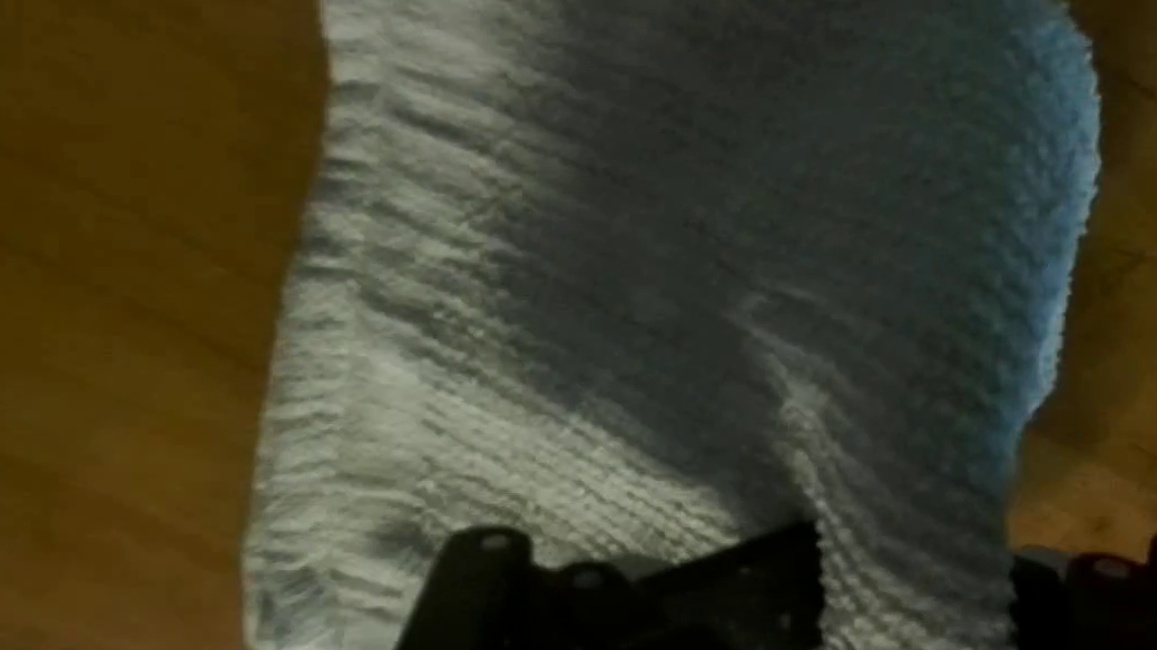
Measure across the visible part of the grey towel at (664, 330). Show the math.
Actual size ≈ 15.0 cm
Opposite edges: (284, 307), (1054, 354)
Size in the image = √((1054 − 284)² + (354 − 307)²) = 771 px
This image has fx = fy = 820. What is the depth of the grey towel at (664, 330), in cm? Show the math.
Depth = focal length × actual size ÷ size in the image = 820 × 15.0 ÷ 771 = 16.0 cm
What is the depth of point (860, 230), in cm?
14.3
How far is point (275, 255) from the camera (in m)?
0.179
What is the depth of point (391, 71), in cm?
15.9
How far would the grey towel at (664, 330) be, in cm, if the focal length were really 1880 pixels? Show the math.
Depth = focal length × actual size ÷ size in the image = 1880 × 15.0 ÷ 771 = 36.6 cm
